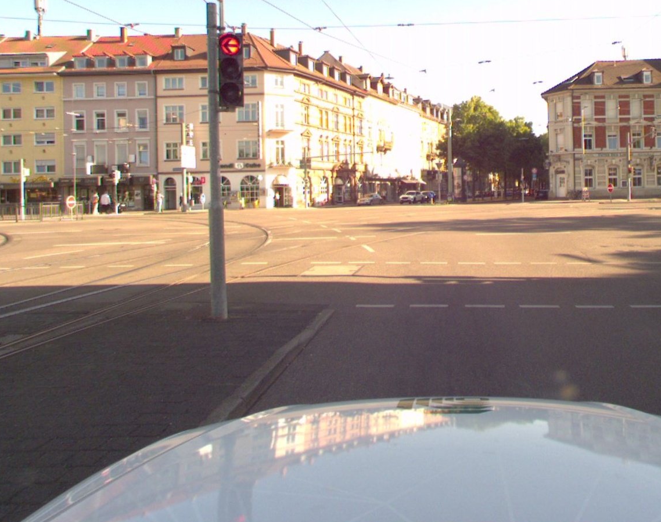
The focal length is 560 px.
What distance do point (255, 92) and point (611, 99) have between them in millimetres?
36489

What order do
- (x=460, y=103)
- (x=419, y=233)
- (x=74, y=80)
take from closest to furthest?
(x=419, y=233) < (x=74, y=80) < (x=460, y=103)

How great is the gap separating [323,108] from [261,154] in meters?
11.1

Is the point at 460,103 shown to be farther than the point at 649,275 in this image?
Yes

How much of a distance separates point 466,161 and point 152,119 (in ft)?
120

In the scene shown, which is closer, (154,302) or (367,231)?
(154,302)

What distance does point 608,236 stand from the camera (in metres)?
14.4

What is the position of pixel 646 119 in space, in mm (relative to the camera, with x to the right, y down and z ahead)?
(31952, -13741, 50856)

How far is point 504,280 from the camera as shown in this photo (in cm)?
858

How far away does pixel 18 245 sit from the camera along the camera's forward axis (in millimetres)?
18168

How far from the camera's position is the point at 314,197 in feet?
211

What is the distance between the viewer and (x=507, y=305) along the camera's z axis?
691 centimetres

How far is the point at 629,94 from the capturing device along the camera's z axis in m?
50.9

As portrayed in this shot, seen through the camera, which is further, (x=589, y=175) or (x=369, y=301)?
(x=589, y=175)

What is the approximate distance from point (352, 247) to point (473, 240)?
336 cm

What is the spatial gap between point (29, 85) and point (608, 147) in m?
60.2

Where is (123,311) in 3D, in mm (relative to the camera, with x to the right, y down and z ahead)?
(-2379, 553, 7525)

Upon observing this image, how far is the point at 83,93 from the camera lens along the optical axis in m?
62.5

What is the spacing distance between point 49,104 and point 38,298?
6208 cm

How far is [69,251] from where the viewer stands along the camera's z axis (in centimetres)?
1548

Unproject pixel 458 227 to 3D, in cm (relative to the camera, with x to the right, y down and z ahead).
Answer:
(443, -110, 1868)

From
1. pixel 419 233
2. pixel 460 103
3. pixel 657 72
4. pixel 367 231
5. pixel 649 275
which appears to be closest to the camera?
pixel 649 275

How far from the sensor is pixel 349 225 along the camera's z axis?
21872 millimetres
